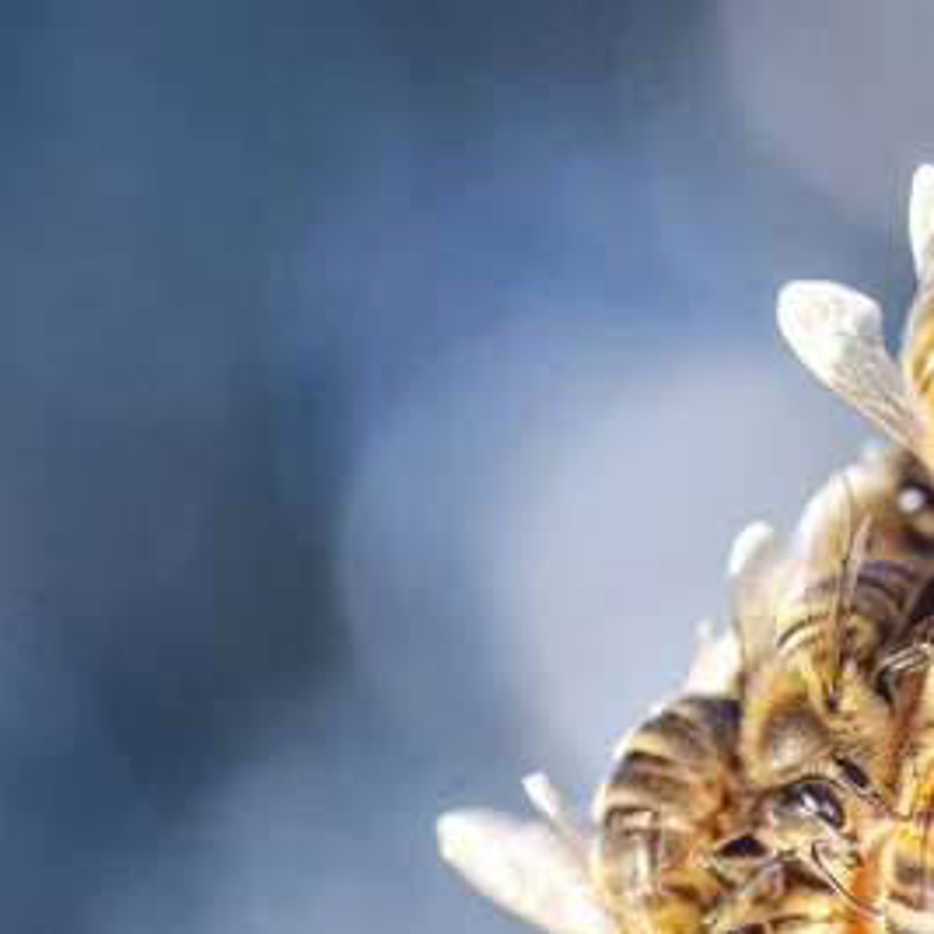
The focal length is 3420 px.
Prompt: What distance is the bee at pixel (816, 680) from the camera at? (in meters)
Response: 0.11 meters

